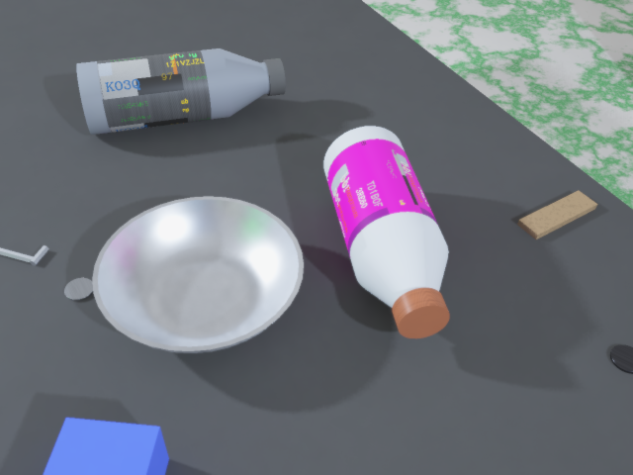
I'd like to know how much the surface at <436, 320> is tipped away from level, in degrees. 90
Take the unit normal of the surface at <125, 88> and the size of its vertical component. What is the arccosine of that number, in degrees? 49
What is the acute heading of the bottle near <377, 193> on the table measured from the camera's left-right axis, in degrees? 80
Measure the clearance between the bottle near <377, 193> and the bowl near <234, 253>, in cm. 3
